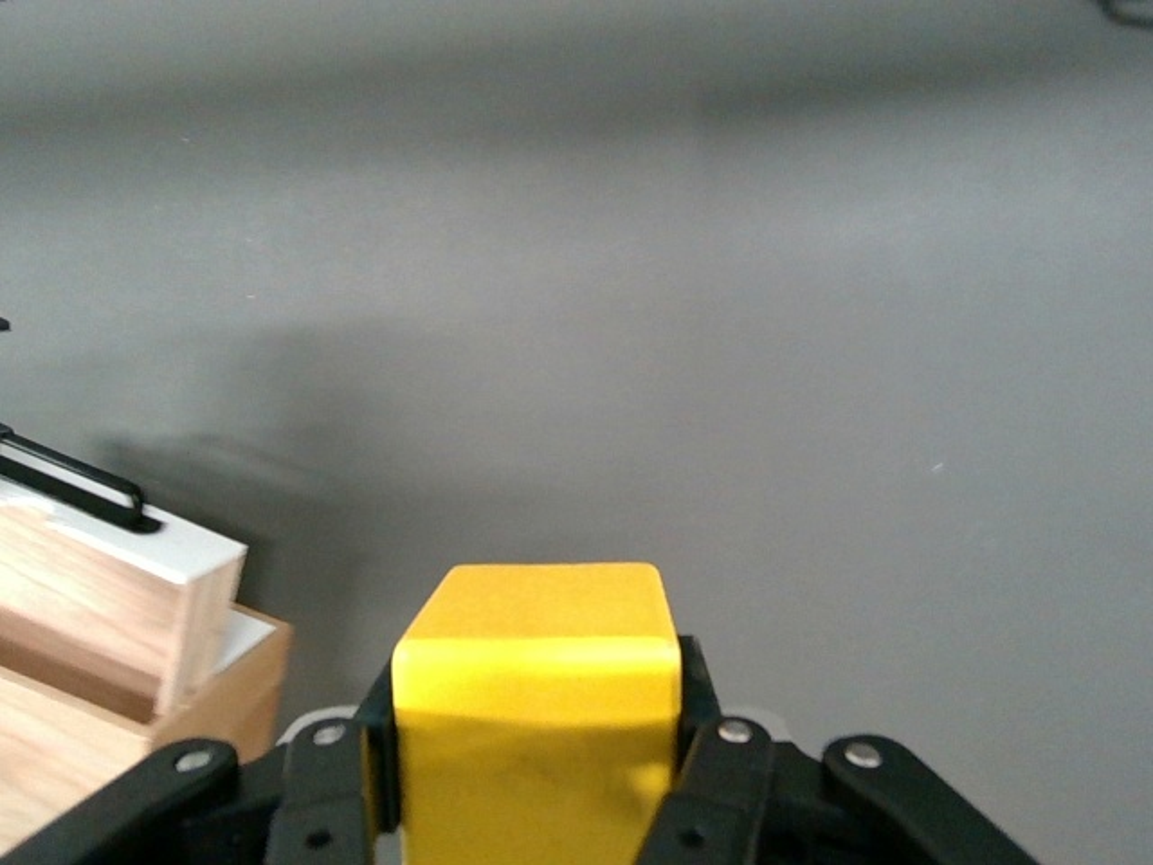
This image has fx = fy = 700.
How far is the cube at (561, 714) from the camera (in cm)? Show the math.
Physical size: about 4.9 cm
Edges: (395, 714), (678, 714)
Apparent size = 678 - 395 = 283 px
Depth = focal length * physical size / apparent size = 700 * 4.9 / 283 = 12.1 cm
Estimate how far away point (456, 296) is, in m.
0.67
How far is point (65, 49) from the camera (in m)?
0.68
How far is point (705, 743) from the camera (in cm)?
11.2
